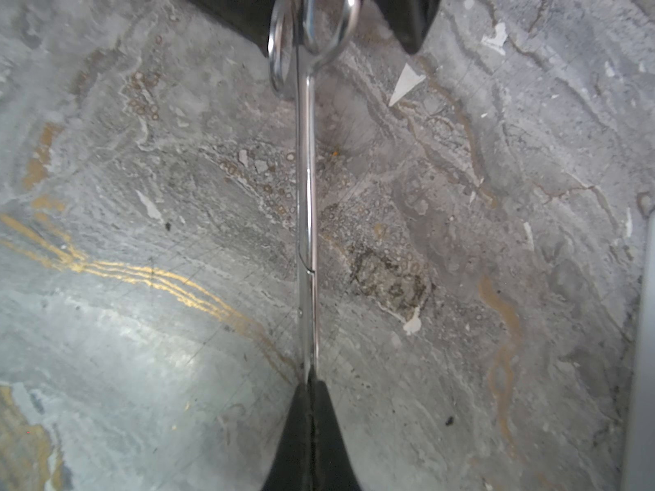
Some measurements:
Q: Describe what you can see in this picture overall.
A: A shiny metal tool with looped handles, like surgical scissors or a clamp, runs down the middle of the view above a grey marble-patterned surface. Dark gripper tips are at the bottom, near the far end of the tool, and another dark shape is at the top behind the loops. The surface has gold streaks, brownish patches and a few white flecks.
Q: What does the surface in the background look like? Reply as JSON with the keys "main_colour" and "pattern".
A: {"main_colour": "grey", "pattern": "marble with gold streaks"}
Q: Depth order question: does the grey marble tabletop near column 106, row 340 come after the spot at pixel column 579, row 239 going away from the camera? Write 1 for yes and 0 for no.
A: 0
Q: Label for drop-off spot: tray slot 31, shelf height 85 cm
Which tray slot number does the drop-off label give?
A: The label gives tray slot 31.
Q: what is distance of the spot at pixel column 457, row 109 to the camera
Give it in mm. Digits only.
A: 121
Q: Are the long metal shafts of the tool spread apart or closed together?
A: Closed together
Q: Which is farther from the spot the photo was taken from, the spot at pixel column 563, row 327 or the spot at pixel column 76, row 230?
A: spot at pixel column 563, row 327
